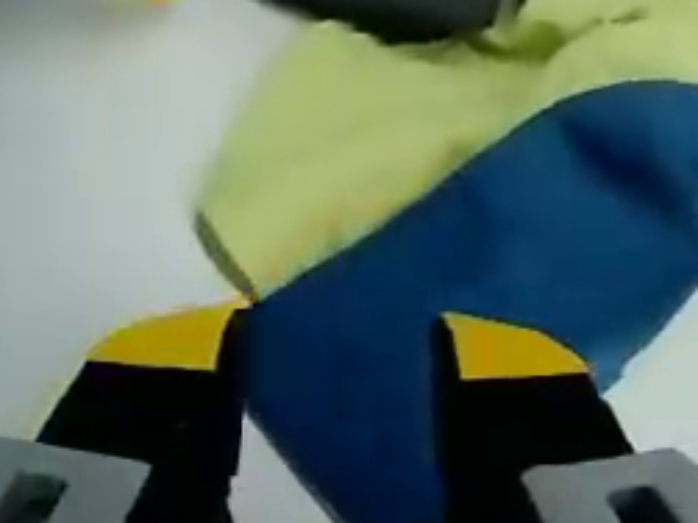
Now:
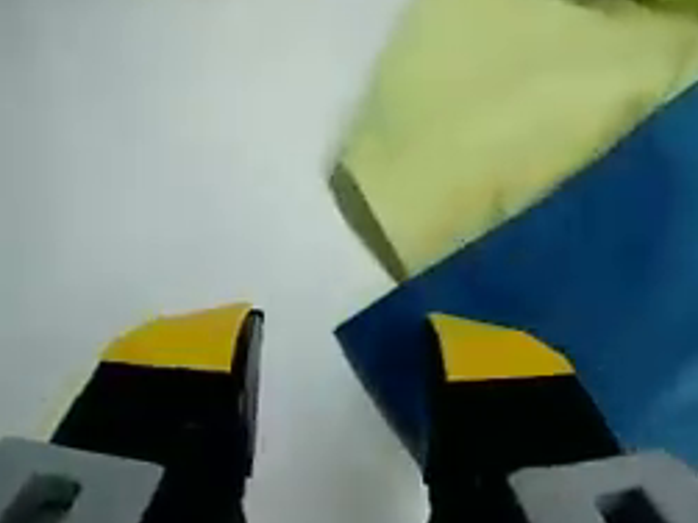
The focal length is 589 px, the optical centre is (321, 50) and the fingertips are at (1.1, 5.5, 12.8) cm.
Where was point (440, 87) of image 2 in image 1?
[287, 137]
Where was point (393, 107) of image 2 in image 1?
[245, 157]
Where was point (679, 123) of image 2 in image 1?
[501, 161]
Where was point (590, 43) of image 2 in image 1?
[428, 93]
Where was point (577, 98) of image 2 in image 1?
[409, 143]
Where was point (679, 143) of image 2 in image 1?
[500, 178]
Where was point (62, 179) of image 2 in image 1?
out of view
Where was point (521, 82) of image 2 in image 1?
[357, 132]
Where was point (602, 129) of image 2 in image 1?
[428, 169]
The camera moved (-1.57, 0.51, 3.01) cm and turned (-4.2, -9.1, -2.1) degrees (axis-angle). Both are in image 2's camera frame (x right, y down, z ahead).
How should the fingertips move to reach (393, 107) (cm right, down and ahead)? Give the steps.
Same point in image 1: (245, 157)
Lens distortion: small
Without the rotation = (245, 157) rotated by (4.2, 9.1, 2.1) degrees = (336, 111)
Shift in x = 336 − 393 = -57 px
Pixels from centre = 336 − 321 = 15 px
Depth = (focal length × move right − pixels from centre × move ahead) ÷ shift = (589 × (-1.57) − 15 × 3.01) ÷ (-57) = (-924.73 − 45.15) ÷ (-57) = -969.88 ÷ (-57) = 17.0 cm
Right of the camera = (x − centre x) × depth ÷ focal length = (393 − 321) × 17.0 ÷ 589 = 2.1 cm
Down from the camera = (y − centre y) × depth ÷ focal length = (107 − 50) × 17.0 ÷ 589 = 1.6 cm
Offset = (right, down, depth) − fingertips = (2.1, 1.6, 17.0) − (1.1, 5.5, 12.8) = (1.0, -3.9, 4.2) cm
Between the fingers? no
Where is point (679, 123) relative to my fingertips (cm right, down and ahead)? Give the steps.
Same point in image 1: (501, 161)
Lens distortion: too large to triangulate
Estimated depth ≈ 14.7 cm
Right of the camera ≈ 10.4 cm
Down from the camera ≈ 2.1 cm
Offset = (right, down, depth) − fingertips = (10.4, 2.1, 14.7) − (1.1, 5.5, 12.8) = (9.3, -3.4, 1.9) cm
Between the fingers? no
